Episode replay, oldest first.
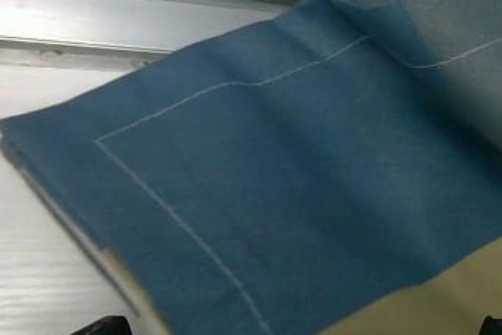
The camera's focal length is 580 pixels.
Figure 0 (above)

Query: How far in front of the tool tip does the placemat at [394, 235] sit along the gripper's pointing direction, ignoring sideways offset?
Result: About 6.2 cm, forward only.
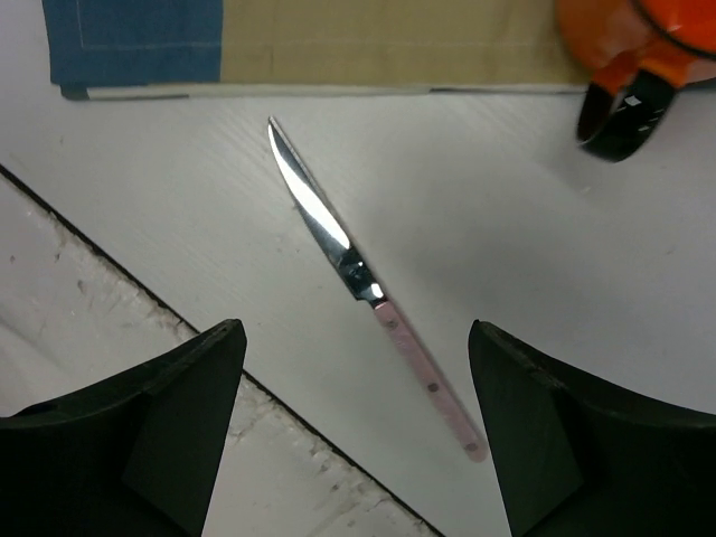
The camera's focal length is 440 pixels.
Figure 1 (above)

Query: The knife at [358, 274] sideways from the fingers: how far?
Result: Estimate: 0.2 cm to the right.
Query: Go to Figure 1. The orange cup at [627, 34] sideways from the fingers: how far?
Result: It comes to 9.0 cm to the right.
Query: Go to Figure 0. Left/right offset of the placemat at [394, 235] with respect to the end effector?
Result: 3.4 cm to the right.
